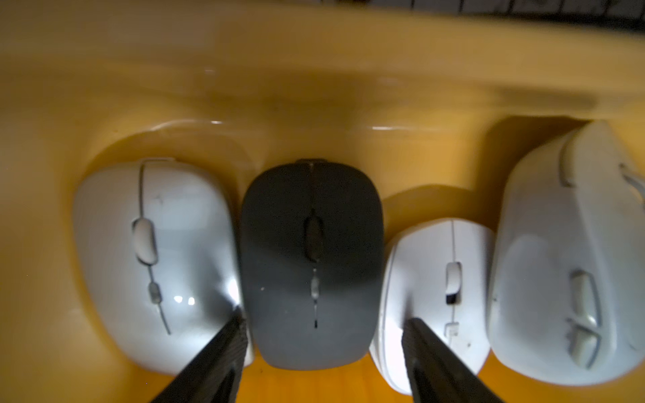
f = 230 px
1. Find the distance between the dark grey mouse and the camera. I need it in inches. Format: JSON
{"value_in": 3.1}
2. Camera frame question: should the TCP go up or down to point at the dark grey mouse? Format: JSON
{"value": "up"}
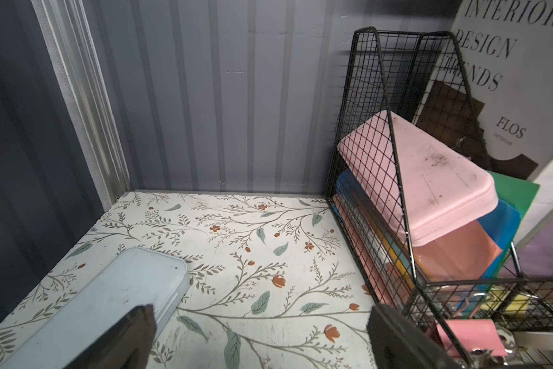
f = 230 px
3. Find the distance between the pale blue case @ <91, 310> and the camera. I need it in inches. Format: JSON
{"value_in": 8.4}
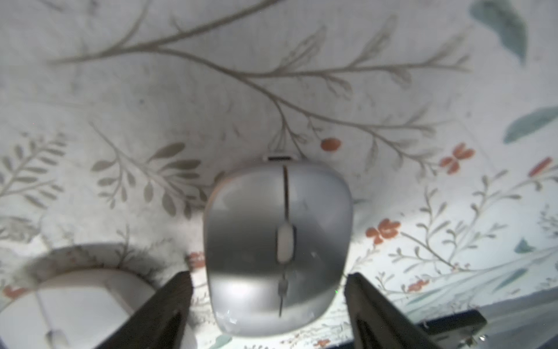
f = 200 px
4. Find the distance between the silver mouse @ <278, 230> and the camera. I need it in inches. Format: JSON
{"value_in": 3.0}
